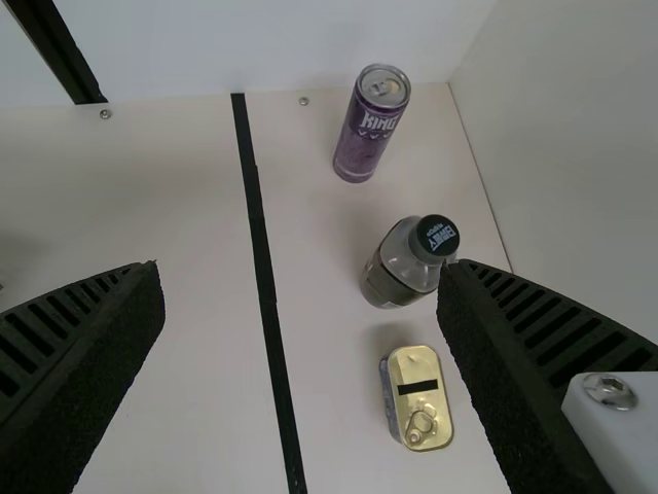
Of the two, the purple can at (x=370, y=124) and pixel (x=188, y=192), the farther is pixel (x=188, y=192).
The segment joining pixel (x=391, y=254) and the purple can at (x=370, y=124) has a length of 5.5 inches.
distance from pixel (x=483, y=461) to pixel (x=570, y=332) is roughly 17.1 inches
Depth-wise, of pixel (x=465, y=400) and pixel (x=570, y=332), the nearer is pixel (x=570, y=332).
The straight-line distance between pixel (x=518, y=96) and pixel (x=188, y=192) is 16.0 inches.
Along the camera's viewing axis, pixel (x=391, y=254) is 14.3 inches out.
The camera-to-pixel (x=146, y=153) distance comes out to 19.7 inches.
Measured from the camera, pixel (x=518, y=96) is 18.4 inches away.
